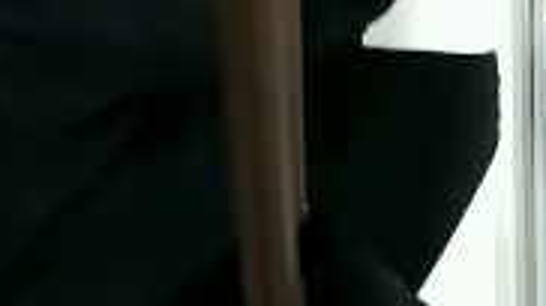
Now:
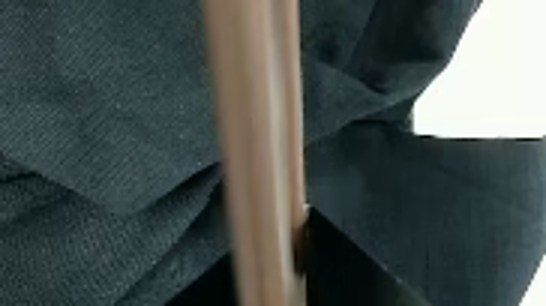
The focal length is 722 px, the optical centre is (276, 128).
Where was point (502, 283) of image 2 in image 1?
[445, 193]
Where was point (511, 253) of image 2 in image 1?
[455, 164]
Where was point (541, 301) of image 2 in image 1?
[486, 216]
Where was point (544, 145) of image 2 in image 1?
[490, 60]
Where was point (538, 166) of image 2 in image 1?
[482, 77]
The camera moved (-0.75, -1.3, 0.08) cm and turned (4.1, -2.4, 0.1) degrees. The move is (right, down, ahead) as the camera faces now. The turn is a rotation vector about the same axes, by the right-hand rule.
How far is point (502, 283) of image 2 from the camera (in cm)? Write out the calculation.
Same point in image 1: (445, 193)
Lens distortion: small
Without the rotation = (445, 193) rotated by (-4.1, 2.4, -0.1) degrees = (479, 246)
Shift in y = 246 − 283 = -37 px
Pixels from centre = 246 − 128 = 118 px
Depth = (focal length × move down − pixels from centre × move ahead) ÷ shift = (722 × (-1.3) − 118 × 0.08) ÷ (-37) = (-938.6 − 9.44) ÷ (-37) = -948.04 ÷ (-37) = 25.6 cm
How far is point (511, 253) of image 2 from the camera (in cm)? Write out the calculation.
Same point in image 1: (455, 164)
Lens distortion: small
Without the rotation = (455, 164) rotated by (-4.1, 2.4, -0.1) degrees = (489, 216)
Shift in y = 216 − 253 = -37 px
Pixels from centre = 216 − 128 = 88 px
Depth = (focal length × move down − pixels from centre × move ahead) ÷ shift = (722 × (-1.3) − 88 × 0.08) ÷ (-37) = (-938.6 − 7.04) ÷ (-37) = -945.64 ÷ (-37) = 25.6 cm
